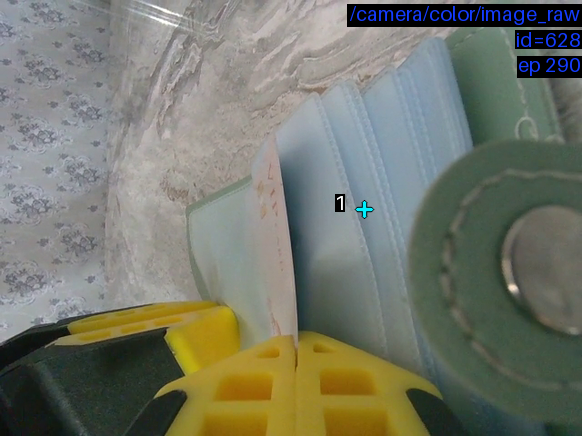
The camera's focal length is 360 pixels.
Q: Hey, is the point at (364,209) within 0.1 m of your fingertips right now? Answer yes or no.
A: yes
